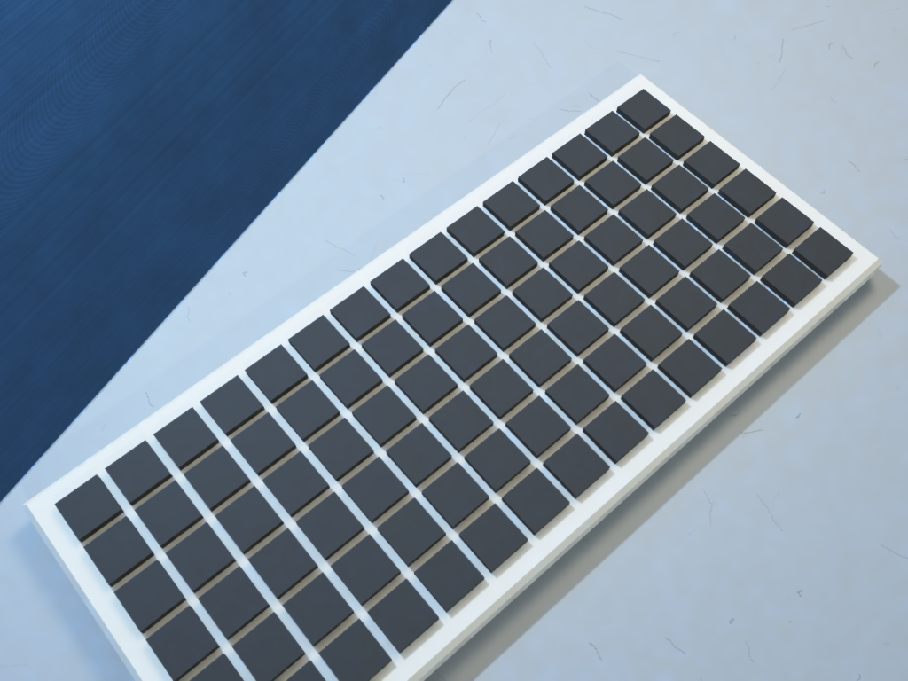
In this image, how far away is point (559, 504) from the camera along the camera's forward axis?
0.975ft

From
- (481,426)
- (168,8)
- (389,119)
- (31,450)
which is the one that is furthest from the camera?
(31,450)

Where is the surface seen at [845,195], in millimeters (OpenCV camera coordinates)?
(165, -61, 378)

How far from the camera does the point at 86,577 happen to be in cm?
28.8

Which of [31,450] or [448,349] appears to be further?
[31,450]

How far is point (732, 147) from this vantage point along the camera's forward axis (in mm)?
373

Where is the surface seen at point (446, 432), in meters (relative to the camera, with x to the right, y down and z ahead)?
(-0.003, 0.032, 0.309)

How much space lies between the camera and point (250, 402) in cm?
31.4

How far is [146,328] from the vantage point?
825 millimetres

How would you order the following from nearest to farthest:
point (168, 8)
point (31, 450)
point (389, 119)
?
1. point (389, 119)
2. point (168, 8)
3. point (31, 450)

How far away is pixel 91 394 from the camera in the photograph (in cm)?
80.0

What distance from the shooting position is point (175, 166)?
2.446 ft

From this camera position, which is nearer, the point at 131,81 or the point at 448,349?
the point at 448,349

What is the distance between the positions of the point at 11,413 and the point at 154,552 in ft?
1.629

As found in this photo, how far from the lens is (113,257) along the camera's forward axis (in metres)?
0.733

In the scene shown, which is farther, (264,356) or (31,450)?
(31,450)

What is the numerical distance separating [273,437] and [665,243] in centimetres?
16.5

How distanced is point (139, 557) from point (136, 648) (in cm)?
2.8

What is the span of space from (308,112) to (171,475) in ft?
2.121

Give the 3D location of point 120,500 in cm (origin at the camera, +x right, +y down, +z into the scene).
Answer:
(-11.2, 5.4, 30.0)

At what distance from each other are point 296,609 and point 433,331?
0.354ft

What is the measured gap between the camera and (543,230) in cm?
34.9

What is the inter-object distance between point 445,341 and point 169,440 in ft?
0.335
